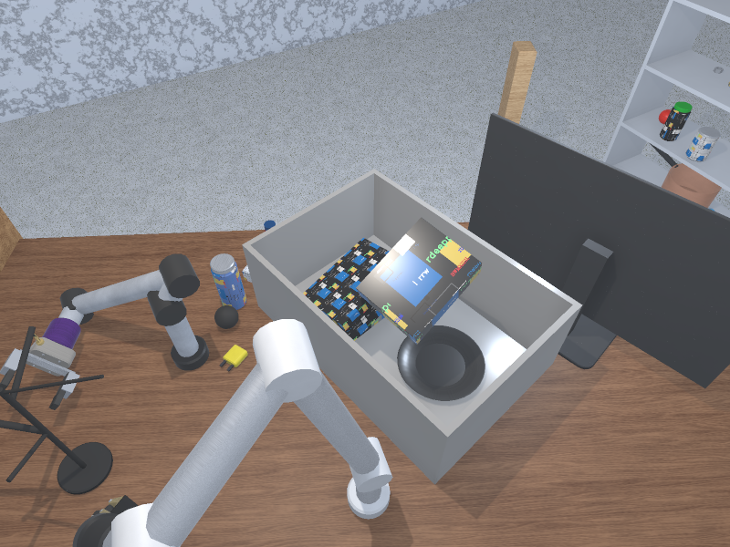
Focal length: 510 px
[request] Verify: the box at pixel (419, 280) has smaller depth from the camera than the jar at pixel (228, 281). Return a boolean.
[reply] True
[request] Seen from the camera, which is farther off, the monitor at pixel (610, 250) or the ball at pixel (226, 316)? Reply in plain English.
[reply] I think the ball.
[request] How much distance separates the camera from pixel (69, 212)? Roughly is fine. Reply in plain English.
[reply] About 2519 millimetres from the camera.
[request] How far off is pixel (333, 353) from whoever took this picture? Roughly is fine. Reply in plain English.
[reply] Around 1042 millimetres.
[request] From the camera, how far is pixel (85, 468)? Roughly is fine. Reply in plain English.
[reply] Approximately 1008 millimetres.
[request] What is the distance between the camera and pixel (490, 188)? Roughly is fine. Reply in plain English.
[reply] Maybe 1162 millimetres.
